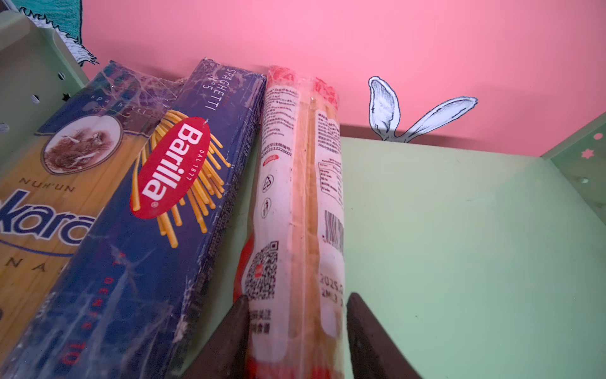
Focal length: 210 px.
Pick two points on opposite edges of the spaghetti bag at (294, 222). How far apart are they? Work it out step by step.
Actual span ≈ 5.2 cm
Edges: (251, 222), (342, 223)
Span in pixels = sqrt((342 - 251)^2 + (223 - 222)^2) = 91 px
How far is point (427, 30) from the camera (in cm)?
25.0
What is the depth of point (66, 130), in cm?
15.3
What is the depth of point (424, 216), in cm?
18.5
